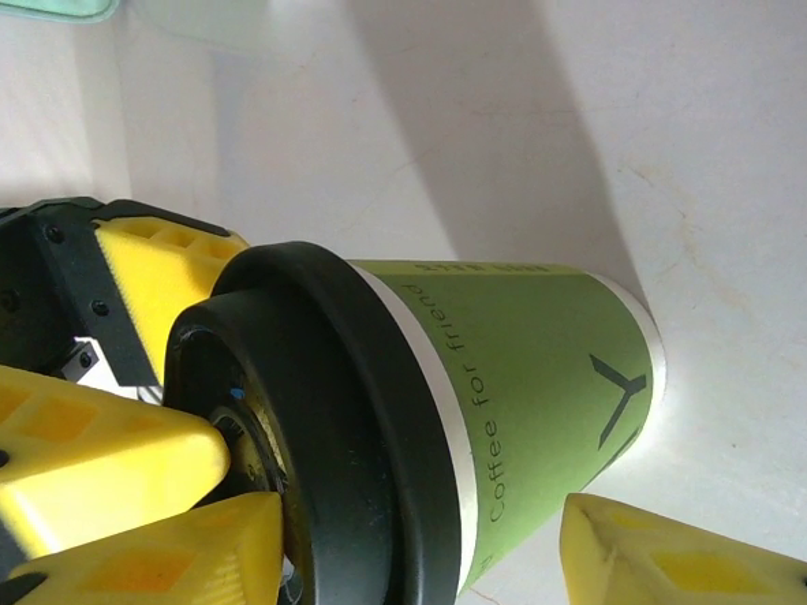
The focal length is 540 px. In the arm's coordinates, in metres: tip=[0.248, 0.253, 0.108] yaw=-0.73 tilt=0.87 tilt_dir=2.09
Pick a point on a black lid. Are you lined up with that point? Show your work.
Black lid: pixel (352, 451)
Going straight down, the gripper lands at: (425, 519)
Offset right in the image ≈ -0.003 m
Offset up in the image ≈ 0.016 m
Image right, in the arm's axes = (cos(yaw), sin(yaw)) = (cos(-0.73), sin(-0.73)) = (0.745, -0.667)
Image up, in the arm's axes = (-sin(yaw), cos(yaw)) = (0.667, 0.745)
Move = offset right × image right + offset up × image up = -0.003 × (0.745, -0.667) + 0.016 × (0.667, 0.745) = (0.008, 0.014) m
Goal = tip + move = (0.248, 0.253) + (0.008, 0.014) = (0.256, 0.267) m
Distance to move = √(0.008² + 0.014²) = 0.016 m
Lined up (within 0.02 m)? 0.016 < 0.02, so yes
